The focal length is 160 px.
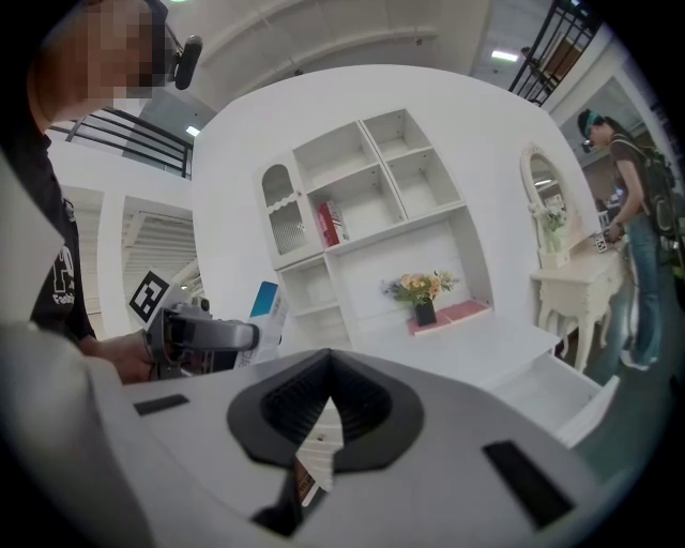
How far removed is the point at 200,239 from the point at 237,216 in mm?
603

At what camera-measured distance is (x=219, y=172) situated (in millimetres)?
1278

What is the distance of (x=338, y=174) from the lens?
951mm

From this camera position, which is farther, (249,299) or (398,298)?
(249,299)

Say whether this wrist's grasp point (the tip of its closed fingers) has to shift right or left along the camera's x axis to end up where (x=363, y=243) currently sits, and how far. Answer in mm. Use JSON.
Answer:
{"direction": "right", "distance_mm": 146}

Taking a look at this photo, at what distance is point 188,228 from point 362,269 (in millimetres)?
2306

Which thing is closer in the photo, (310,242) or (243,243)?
(310,242)

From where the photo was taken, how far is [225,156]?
126.3cm

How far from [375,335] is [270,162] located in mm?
1173

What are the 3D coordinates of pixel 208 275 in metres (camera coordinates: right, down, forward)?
(-1.253, 0.017, 1.335)

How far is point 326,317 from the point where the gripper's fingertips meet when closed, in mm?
942

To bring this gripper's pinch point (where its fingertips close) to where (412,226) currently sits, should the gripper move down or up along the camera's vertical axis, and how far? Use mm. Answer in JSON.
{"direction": "up", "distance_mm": 293}

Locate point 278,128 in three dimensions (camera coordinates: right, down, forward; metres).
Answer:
(-0.507, -1.263, 1.086)

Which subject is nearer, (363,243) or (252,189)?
(363,243)

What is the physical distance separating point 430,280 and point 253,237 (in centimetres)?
120.1

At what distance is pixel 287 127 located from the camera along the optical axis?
1.064 m

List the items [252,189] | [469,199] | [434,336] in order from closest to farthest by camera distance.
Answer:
[434,336] < [469,199] < [252,189]

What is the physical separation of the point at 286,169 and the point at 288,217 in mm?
284

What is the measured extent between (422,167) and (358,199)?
42.4 centimetres

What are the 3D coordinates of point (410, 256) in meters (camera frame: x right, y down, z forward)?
(0.422, -0.101, 0.883)

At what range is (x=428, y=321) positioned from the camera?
70.9cm

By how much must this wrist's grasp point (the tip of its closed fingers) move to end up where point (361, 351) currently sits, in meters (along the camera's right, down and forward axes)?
(0.124, 0.323, 0.629)

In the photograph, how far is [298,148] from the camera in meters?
0.774

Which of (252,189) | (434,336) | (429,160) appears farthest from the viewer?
(252,189)

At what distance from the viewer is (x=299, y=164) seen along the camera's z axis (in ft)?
2.688

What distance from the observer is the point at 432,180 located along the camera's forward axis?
2.474ft

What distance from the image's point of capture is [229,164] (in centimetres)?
123.9
